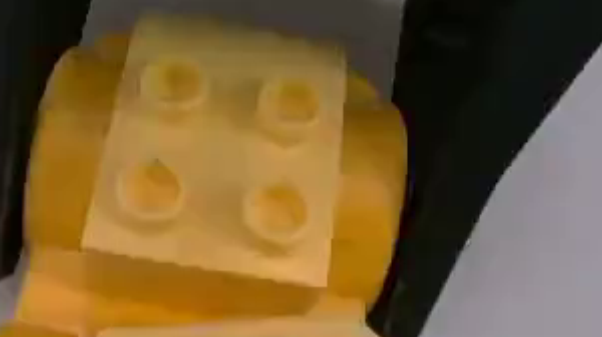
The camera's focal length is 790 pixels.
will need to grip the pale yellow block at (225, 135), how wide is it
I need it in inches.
1.3 inches
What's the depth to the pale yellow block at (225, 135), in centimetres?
10.8 centimetres
